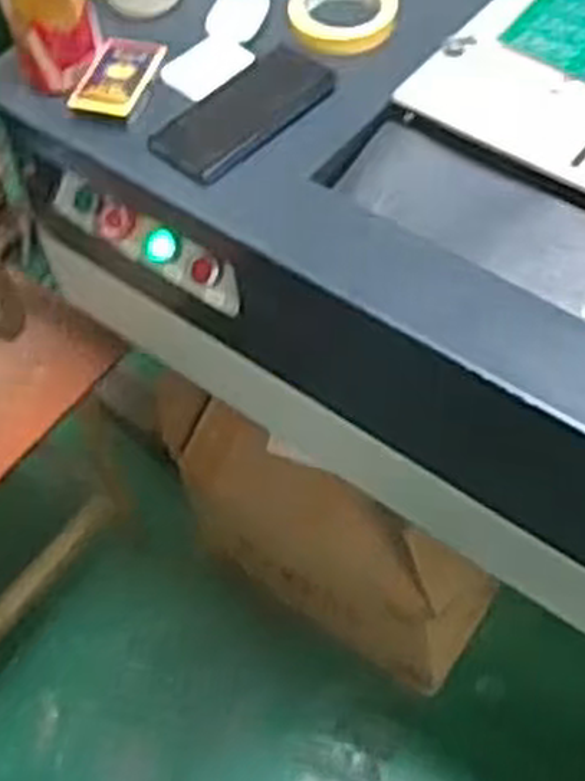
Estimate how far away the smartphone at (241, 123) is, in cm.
97.4
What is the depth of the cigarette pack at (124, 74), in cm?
98.4
